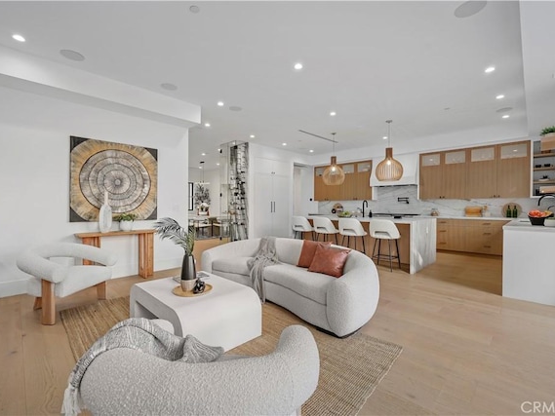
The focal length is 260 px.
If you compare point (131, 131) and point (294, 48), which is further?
point (131, 131)

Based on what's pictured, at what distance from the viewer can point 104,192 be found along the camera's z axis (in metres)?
3.91

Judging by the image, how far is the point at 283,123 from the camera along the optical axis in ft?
17.9

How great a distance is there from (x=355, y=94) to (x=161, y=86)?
292 cm

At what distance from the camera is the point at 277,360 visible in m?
0.82

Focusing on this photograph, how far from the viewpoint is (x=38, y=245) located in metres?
3.06

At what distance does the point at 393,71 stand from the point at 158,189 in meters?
4.01

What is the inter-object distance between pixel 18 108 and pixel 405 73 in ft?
16.4

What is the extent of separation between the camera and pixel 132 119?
13.7ft

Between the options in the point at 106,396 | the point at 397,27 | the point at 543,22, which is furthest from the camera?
the point at 397,27

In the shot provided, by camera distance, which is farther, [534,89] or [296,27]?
[534,89]

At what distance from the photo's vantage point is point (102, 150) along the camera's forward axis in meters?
3.90

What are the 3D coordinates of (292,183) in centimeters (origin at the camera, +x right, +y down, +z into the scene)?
(45, -78, 838)

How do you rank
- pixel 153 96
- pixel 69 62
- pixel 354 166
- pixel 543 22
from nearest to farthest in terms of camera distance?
pixel 543 22 < pixel 69 62 < pixel 153 96 < pixel 354 166

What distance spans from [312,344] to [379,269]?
4.21 metres

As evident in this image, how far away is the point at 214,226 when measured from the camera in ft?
33.0

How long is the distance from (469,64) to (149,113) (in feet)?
14.4

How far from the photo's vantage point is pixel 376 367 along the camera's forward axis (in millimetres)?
1921

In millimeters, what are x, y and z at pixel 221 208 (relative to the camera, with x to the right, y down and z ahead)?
(-1907, -4, 8857)

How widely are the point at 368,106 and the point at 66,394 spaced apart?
4967 millimetres

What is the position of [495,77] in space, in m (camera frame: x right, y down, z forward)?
(2.87, -1.72, 3.56)

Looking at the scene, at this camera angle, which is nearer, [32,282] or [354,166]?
[32,282]

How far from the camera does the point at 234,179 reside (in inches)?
284
